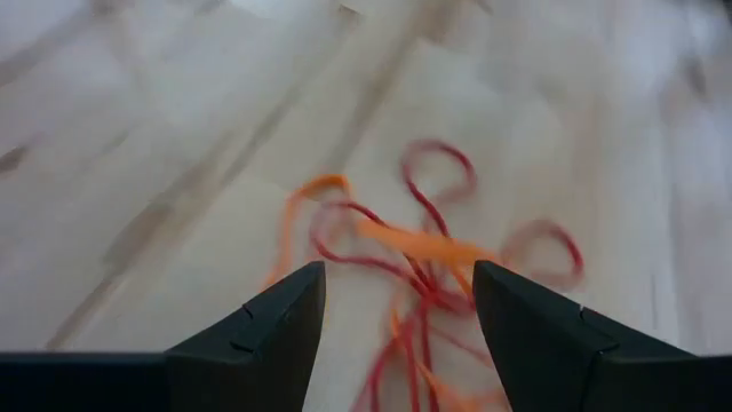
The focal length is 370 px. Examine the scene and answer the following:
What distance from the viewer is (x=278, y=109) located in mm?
200

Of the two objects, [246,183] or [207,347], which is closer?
[207,347]

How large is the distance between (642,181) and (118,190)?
285 mm

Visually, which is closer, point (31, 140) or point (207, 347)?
point (207, 347)

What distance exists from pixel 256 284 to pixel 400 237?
0.213 feet

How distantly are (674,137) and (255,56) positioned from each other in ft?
0.93

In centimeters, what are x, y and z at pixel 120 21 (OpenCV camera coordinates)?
(-14.4, -10.9, 21.3)

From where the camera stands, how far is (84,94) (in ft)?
0.60

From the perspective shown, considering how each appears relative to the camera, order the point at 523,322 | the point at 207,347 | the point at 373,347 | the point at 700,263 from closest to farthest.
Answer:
the point at 207,347 < the point at 523,322 < the point at 373,347 < the point at 700,263

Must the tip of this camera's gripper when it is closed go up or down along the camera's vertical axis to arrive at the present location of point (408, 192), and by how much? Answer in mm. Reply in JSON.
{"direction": "up", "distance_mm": 28}

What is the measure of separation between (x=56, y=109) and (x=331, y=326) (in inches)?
6.55

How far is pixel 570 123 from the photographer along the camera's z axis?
0.791 ft

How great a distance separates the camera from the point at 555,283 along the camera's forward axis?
0.18 meters

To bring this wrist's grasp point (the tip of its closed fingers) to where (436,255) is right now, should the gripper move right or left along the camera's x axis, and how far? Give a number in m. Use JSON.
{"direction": "right", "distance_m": 0.019}

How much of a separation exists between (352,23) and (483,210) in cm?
15.8

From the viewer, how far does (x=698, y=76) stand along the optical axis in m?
0.30

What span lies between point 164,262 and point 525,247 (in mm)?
164

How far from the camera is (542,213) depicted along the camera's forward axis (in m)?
0.20

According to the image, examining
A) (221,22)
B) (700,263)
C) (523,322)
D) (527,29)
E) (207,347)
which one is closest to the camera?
(207,347)

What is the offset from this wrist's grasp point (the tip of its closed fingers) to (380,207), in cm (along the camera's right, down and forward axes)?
(-0.5, -2.0, 7.1)

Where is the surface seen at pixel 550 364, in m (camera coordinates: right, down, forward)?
(0.035, 0.030, 0.071)

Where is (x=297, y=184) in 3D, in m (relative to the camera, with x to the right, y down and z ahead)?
(-0.034, -0.012, 0.178)

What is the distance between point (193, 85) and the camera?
19.8 centimetres

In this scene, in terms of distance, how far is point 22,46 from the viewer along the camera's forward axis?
0.623 ft

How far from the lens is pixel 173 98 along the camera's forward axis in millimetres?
191

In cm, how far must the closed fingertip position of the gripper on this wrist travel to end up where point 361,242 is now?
6.1

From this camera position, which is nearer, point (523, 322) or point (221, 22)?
point (523, 322)
